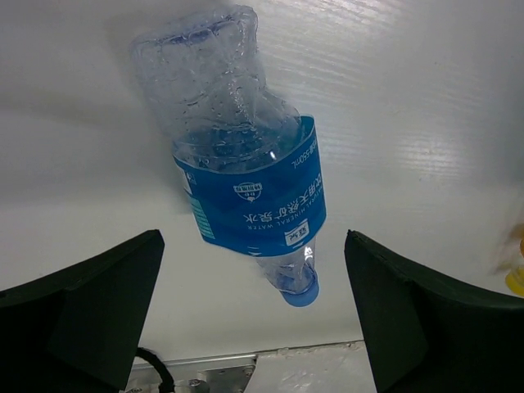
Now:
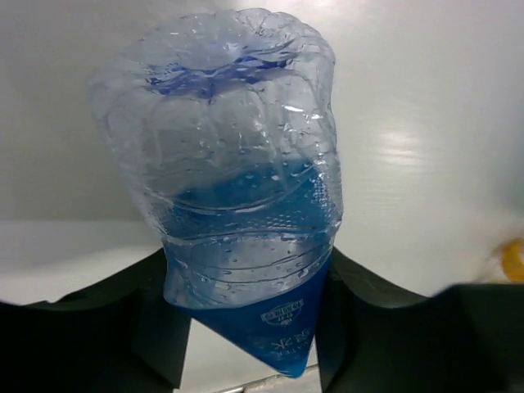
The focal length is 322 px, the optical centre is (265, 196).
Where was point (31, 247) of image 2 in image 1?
[72, 173]
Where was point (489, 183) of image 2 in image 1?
[481, 153]
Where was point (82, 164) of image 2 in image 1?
[106, 106]
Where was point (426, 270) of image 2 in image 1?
[432, 247]
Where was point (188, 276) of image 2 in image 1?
moved
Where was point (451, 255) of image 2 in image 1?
[458, 234]
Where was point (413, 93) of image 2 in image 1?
[372, 55]
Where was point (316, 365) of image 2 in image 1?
[329, 344]
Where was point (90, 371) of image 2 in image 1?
on the gripper
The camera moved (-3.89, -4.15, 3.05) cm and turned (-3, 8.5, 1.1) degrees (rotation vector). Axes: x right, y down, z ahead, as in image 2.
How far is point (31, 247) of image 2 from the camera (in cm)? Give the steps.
In image 1: (72, 173)
Lens distortion: small
With the camera's turn undone = (72, 173) rotated by (3, -8.5, -1.1) degrees = (-2, 157)
Parallax in y = 157 − 247 = -90 px
Pixels from centre = 157 − 196 = -39 px
Depth = (focal length × move down − pixels from centre × move ahead) / parallax = (322 × (-4.15) − (-39) × 3.05) / (-90) = (-1336.3 − (-118.95)) / (-90) = -1217.35 / (-90) = 13.5 cm
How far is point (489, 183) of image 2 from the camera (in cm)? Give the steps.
In image 1: (481, 153)
Lens distortion: small
With the camera's turn undone = (481, 153) rotated by (3, -8.5, -1.1) degrees = (418, 136)
Parallax in x = 418 − 489 = -71 px
Pixels from centre = 418 − 265 = 153 px
Depth = (focal length × move right − pixels from centre × move ahead) / parallax = (322 × (-3.89) − 153 × 3.05) / (-71) = (-1252.58 − 466.65) / (-71) = -1719.23 / (-71) = 24.2 cm
